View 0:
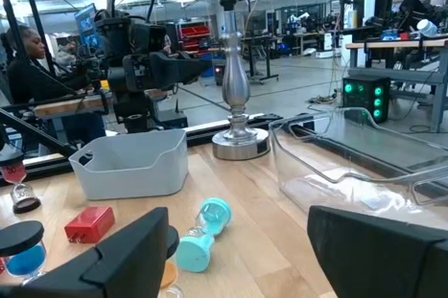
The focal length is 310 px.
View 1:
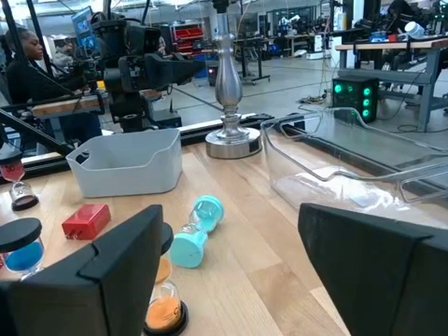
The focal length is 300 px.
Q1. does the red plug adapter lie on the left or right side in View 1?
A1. left

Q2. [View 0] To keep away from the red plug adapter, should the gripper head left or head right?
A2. right

